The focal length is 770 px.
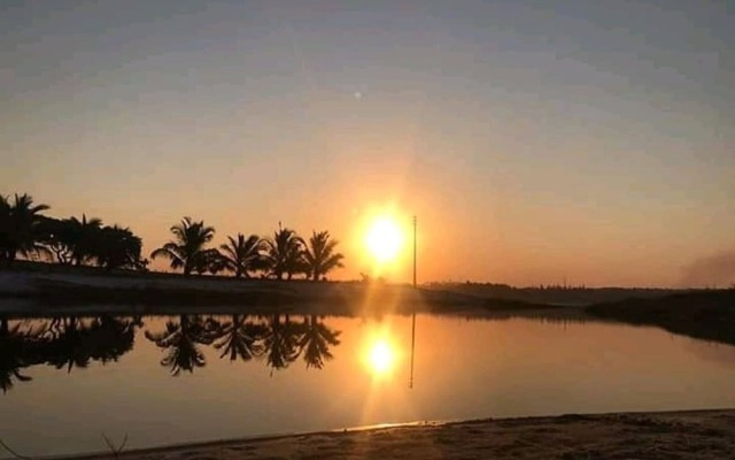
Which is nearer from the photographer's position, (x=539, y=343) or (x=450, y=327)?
(x=539, y=343)

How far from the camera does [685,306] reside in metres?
62.0

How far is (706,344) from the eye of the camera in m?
32.2

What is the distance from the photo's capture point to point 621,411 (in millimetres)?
13656

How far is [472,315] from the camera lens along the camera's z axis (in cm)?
5519

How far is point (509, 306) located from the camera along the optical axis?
79312 mm

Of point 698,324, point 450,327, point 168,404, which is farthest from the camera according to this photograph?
point 698,324

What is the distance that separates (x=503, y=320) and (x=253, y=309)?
16831 mm

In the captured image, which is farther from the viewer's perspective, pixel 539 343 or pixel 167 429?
pixel 539 343

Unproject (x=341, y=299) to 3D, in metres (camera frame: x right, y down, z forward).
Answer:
(-2.32, 6.23, 69.38)

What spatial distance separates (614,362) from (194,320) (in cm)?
2218

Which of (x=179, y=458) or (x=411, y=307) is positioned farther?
(x=411, y=307)

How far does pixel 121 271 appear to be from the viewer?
62969 mm

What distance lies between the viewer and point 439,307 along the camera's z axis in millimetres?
70938

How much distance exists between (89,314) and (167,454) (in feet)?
107

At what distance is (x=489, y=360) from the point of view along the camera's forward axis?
21.6 meters

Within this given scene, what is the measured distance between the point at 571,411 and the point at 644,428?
2.91 metres

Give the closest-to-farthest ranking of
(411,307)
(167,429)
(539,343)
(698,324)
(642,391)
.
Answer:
1. (167,429)
2. (642,391)
3. (539,343)
4. (698,324)
5. (411,307)

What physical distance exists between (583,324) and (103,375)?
118 feet

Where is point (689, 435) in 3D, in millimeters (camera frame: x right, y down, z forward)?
(4156, 2645, 9977)

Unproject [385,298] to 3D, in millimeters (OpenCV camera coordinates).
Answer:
(1751, 6722, 76062)

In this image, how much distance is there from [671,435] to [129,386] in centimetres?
953

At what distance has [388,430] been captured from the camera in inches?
399
